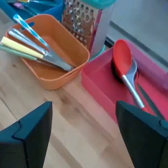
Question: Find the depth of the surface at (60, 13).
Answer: 20.2 inches

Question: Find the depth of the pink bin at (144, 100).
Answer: 14.8 inches

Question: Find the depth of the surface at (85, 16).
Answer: 14.2 inches

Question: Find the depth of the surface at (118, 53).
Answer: 16.7 inches

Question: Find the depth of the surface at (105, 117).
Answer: 15.8 inches

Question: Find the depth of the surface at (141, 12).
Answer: 83.4 inches

